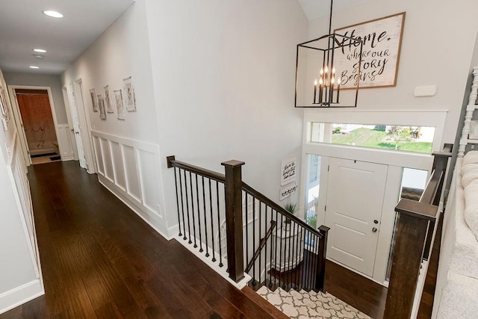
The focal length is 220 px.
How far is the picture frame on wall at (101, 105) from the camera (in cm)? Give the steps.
Edges: (99, 94), (103, 120)
Actual size ≈ 40.6 cm
Size in pixels = √((103 - 99)² + (120 - 94)²) = 26 px
Depth = focal length × actual size / size in pixels = 220 × 40.6 / 26 = 343.5 cm
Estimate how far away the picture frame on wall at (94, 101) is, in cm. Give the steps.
Edges: (92, 88), (96, 112)
Actual size ≈ 41.0 cm
Size in pixels = √((96 - 92)² + (112 - 88)²) = 24 px
Depth = focal length × actual size / size in pixels = 220 × 41.0 / 24 = 375.8 cm
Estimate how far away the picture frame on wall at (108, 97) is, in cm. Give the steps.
Edges: (106, 85), (110, 113)
Actual size ≈ 40.3 cm
Size in pixels = √((110 - 106)² + (113 - 85)²) = 28 px
Depth = focal length × actual size / size in pixels = 220 × 40.3 / 28 = 316.6 cm
